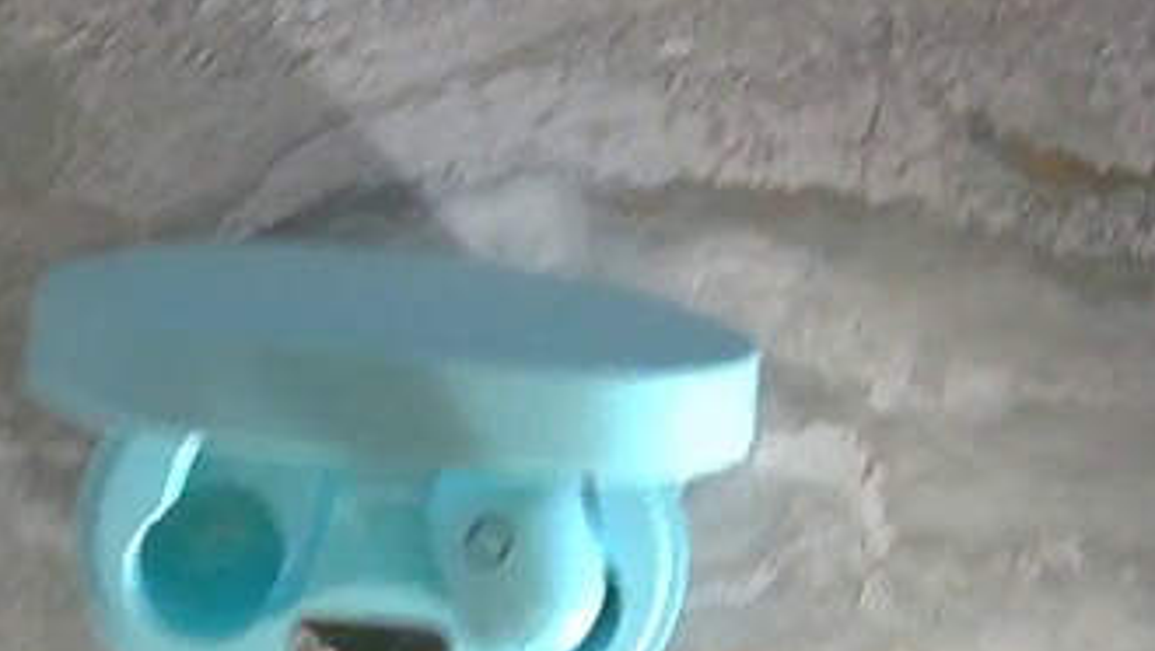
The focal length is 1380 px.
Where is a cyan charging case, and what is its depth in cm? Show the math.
Pixel: (383, 624)
Edge pixels: (86, 476), (683, 522)
Span in pixels = √((683 − 86)² + (522 − 476)²) = 599 px
Real span ≈ 5.8 cm
Distance from the camera = focal length × real span / span in pixels = 1380 × 5.8 / 599 = 13.4 cm
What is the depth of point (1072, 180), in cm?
14.8
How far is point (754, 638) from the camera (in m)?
0.154
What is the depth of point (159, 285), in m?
0.106
